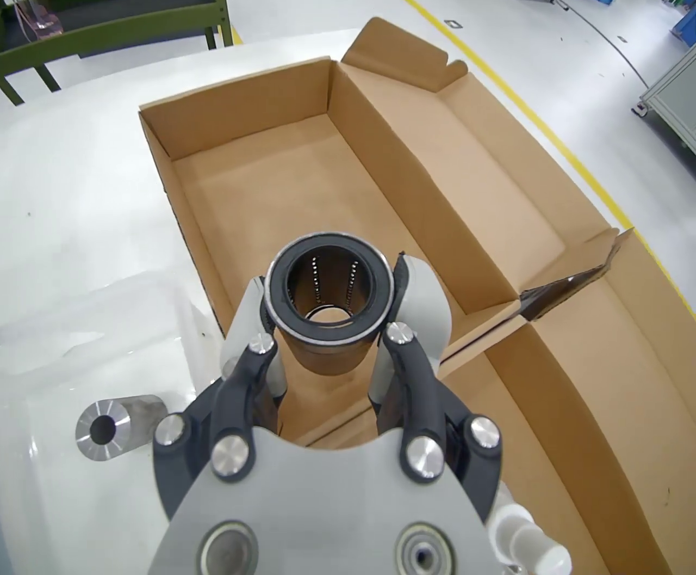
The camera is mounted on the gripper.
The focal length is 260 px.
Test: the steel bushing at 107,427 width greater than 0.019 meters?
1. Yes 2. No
1

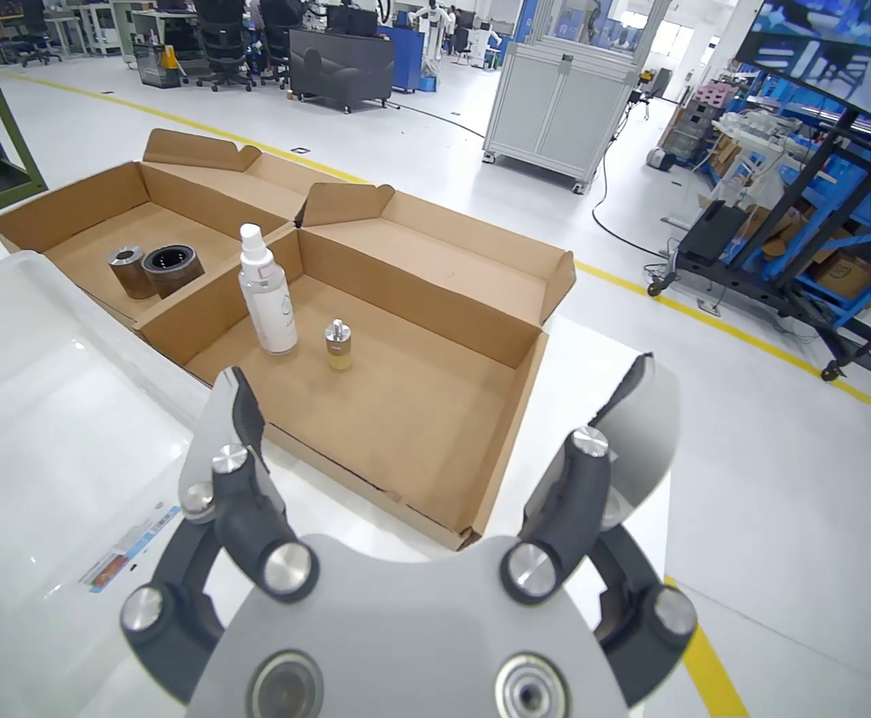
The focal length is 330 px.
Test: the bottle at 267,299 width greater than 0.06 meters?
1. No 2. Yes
1

